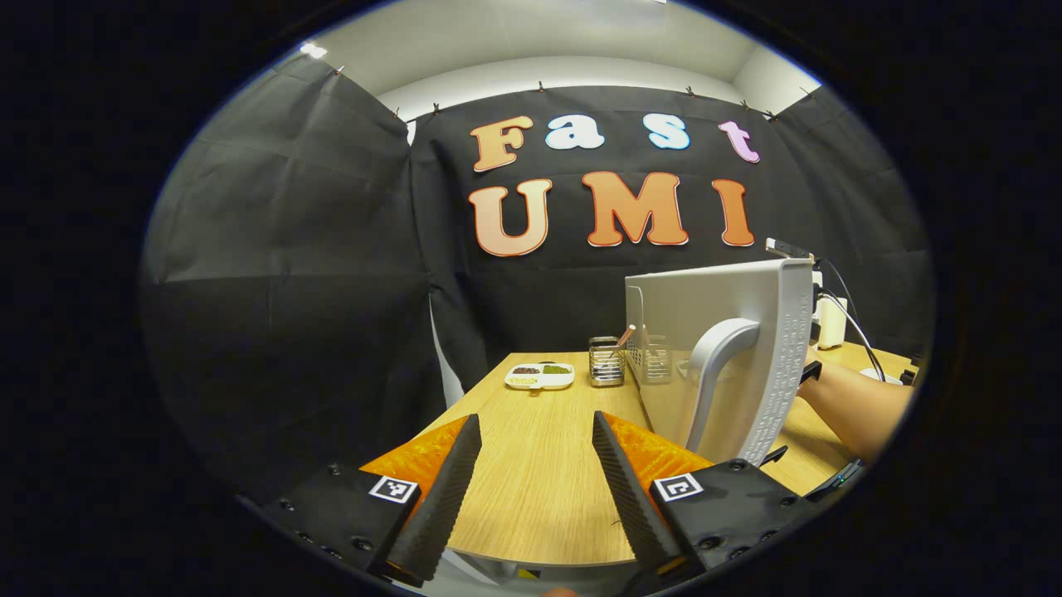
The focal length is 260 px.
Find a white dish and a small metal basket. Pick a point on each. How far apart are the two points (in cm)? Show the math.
White dish: at (548, 380), depth ≈ 58.3 cm
Small metal basket: at (606, 351), depth ≈ 57.0 cm
Gap across the image ≈ 15.3 cm
Depth gap = 58.3 − 57.0 = 1.3 cm
Straight-line distance = √(gap across the image² + depth gap²) = √(15.3² + 1.3²) = 15.4 cm
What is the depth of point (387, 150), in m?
0.82
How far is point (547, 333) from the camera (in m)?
0.97
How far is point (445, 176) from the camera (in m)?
1.01
